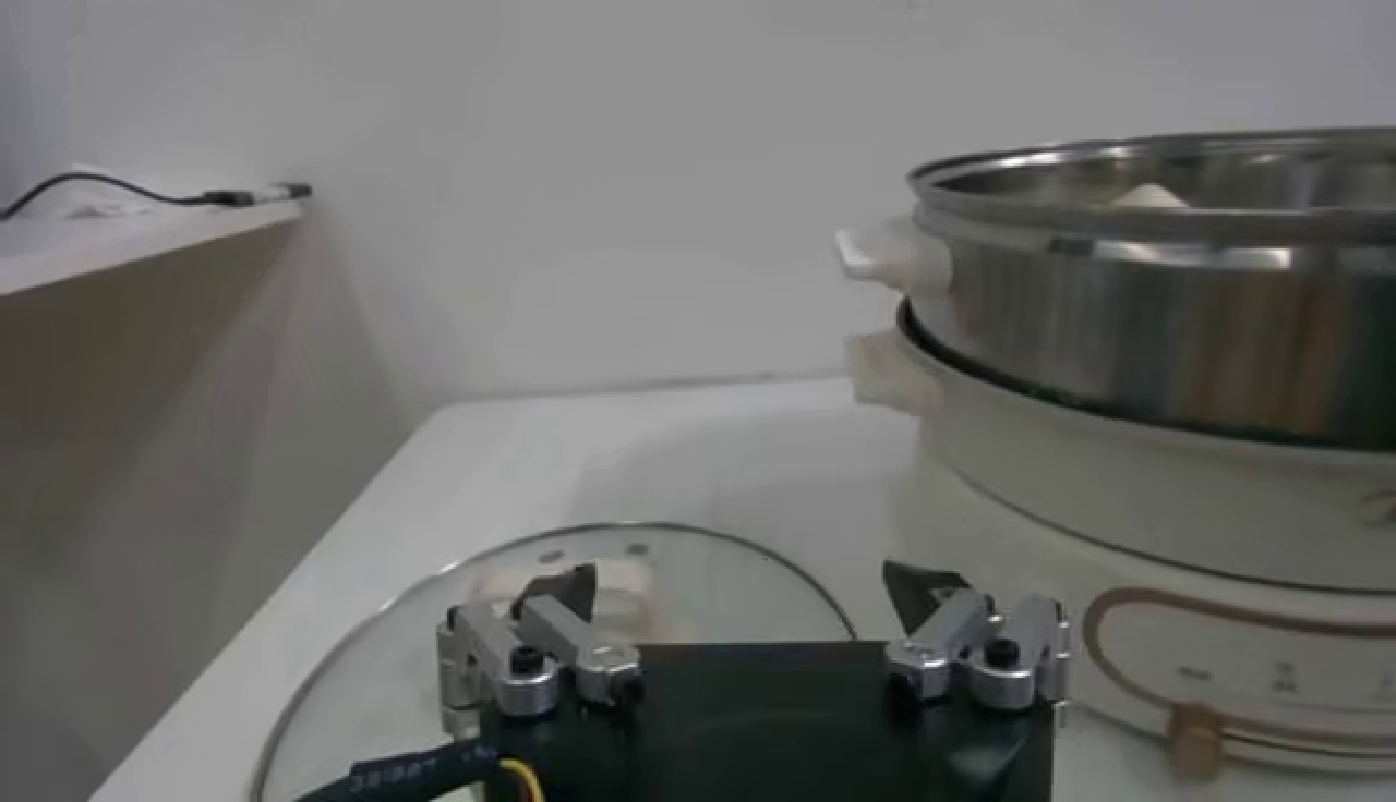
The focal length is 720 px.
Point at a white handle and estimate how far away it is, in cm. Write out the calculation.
Pixel: (888, 251)
Endpoints: (839, 263), (950, 252)
Size in the image = √((950 − 839)² + (263 − 252)²) = 112 px
Real size ≈ 4.7 cm
Distance from the camera = focal length × real size ÷ size in the image = 720 × 4.7 ÷ 112 = 30.2 cm
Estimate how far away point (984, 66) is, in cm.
59.9
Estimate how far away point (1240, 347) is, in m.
0.222
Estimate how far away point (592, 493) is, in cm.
53.2
